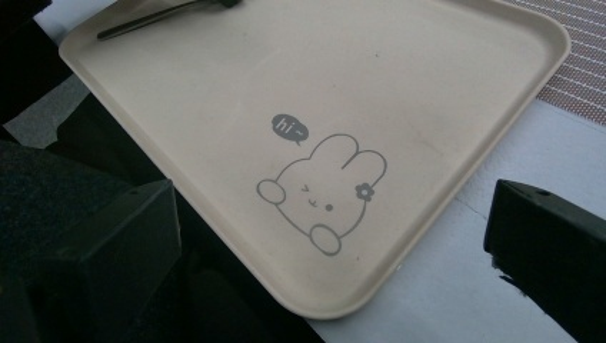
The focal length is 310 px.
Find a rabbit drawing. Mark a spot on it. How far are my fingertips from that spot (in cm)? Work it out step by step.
Where the fingertips would meet: pixel (326, 189), depth: about 11.2 cm
Rabbit drawing: pixel (322, 190), depth: about 19.6 cm
Ahead = object depth - fingertip depth = 19.6 - 11.2 = 8.4 cm
Right of the fingertips: about 0.4 cm
Down from the fingertips: about 0.6 cm
Straight-line distance = sqrt(ahead^2 + right^2 + down^2) = sqrt(8.4^2 + 0.4^2 + 0.6^2) = 8.4 cm
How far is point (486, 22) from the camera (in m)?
0.244
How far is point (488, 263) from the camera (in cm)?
16.2
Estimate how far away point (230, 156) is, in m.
0.221
